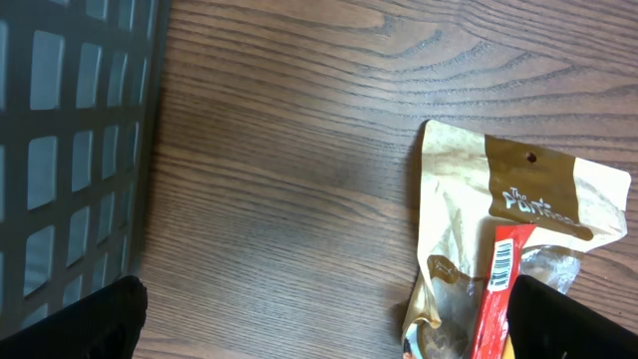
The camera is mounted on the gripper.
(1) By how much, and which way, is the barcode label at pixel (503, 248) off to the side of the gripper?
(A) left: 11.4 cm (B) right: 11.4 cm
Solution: B
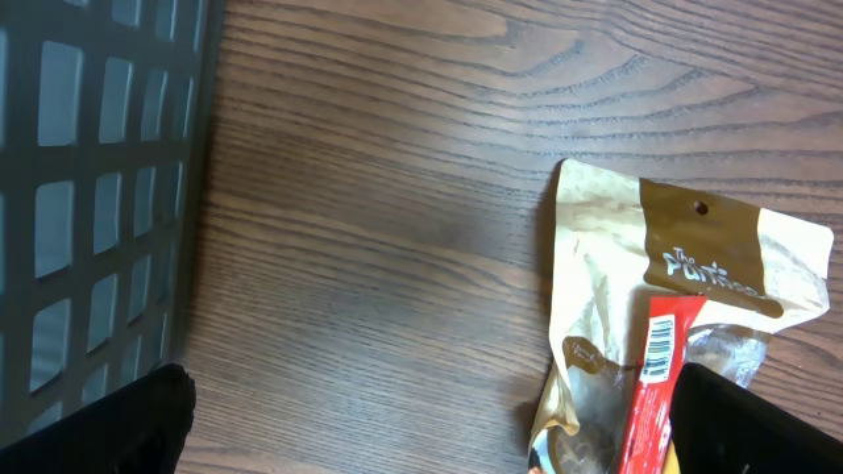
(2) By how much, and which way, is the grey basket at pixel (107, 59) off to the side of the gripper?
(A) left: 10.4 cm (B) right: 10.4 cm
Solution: A
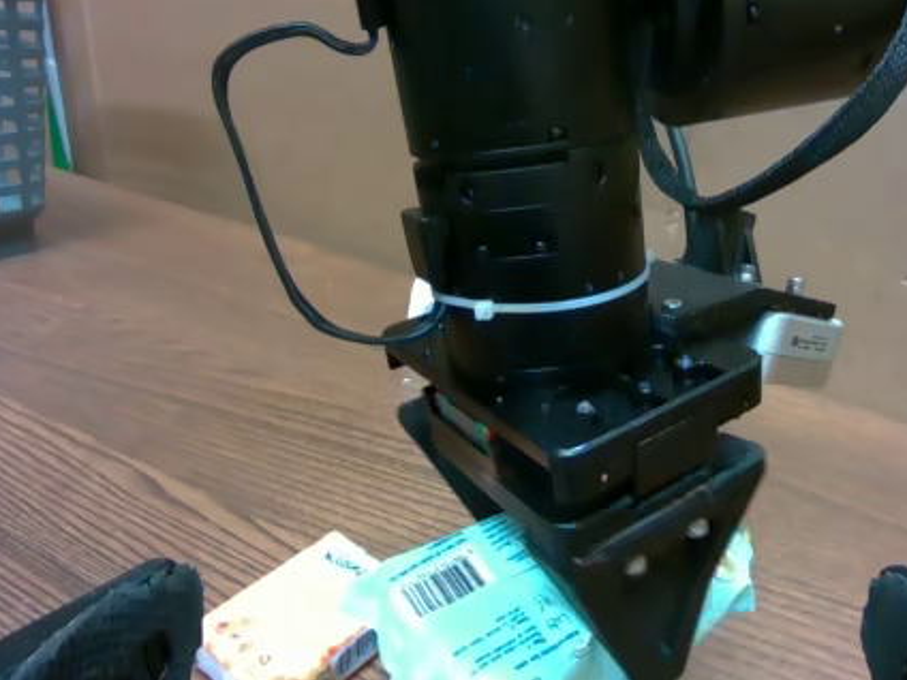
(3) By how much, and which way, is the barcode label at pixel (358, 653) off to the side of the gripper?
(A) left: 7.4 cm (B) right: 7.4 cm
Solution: A
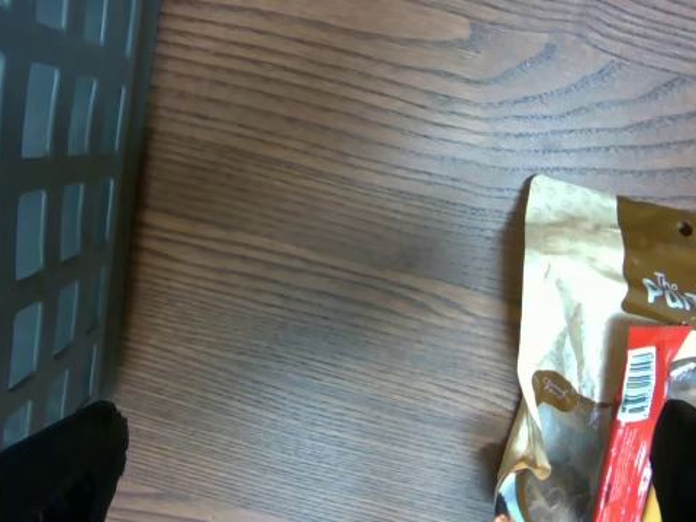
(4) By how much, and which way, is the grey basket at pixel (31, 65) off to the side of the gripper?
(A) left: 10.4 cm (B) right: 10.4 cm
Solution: A
